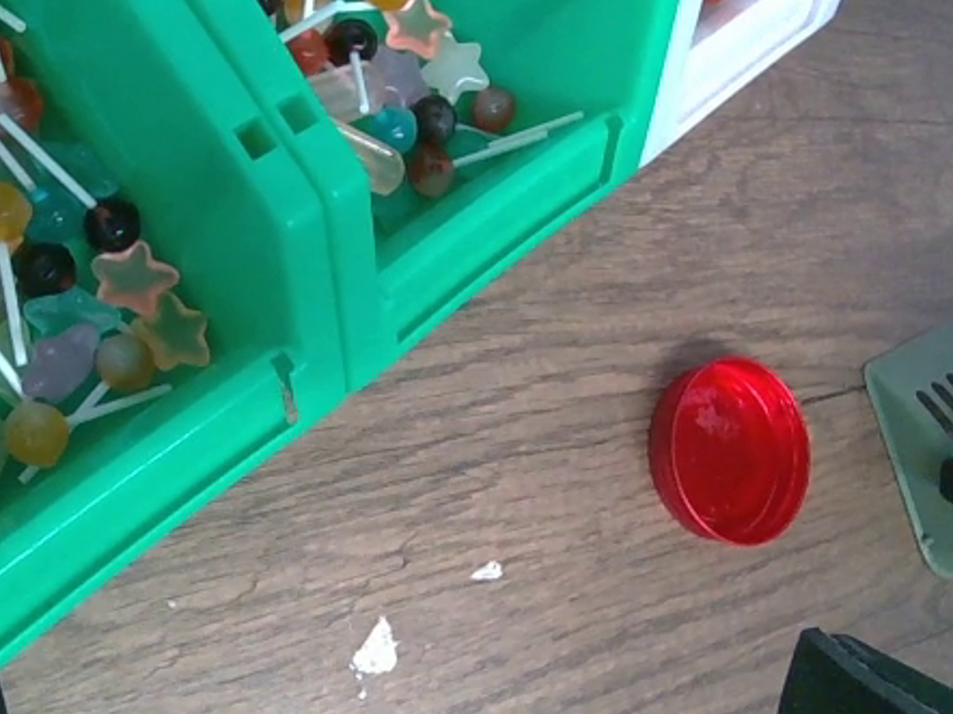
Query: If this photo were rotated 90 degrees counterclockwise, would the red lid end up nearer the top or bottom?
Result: top
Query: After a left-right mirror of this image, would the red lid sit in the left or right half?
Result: left
